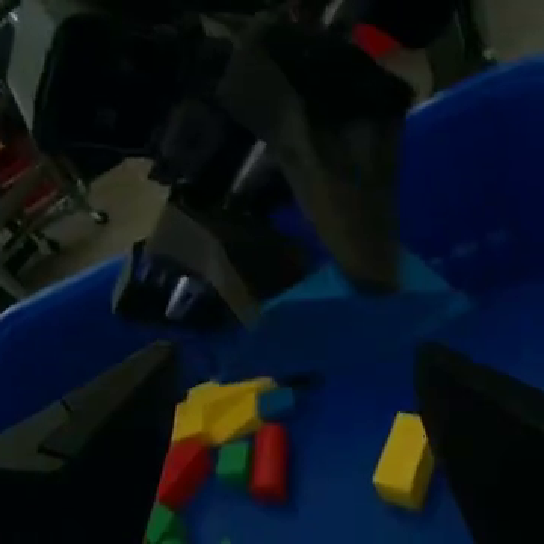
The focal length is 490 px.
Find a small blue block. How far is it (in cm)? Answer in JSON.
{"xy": [277, 401], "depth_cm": 47.3}
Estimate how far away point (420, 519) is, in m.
0.360
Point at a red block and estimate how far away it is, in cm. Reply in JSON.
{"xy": [271, 452], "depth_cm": 43.0}
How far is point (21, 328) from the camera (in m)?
0.488
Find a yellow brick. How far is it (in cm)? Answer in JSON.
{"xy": [404, 469], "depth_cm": 36.1}
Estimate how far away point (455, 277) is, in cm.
43.5
